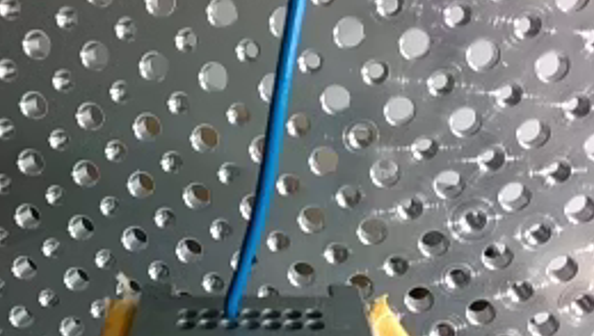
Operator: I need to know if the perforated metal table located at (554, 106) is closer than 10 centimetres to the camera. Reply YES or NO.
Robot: NO.
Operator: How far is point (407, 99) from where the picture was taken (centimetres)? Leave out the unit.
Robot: 22.0
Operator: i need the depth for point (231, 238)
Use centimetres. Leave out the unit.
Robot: 23.5
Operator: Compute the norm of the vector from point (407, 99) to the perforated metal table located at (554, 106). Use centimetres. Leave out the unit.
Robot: 4.3
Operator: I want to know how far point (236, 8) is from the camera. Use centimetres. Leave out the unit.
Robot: 21.8
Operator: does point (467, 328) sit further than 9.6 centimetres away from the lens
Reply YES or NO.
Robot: YES.
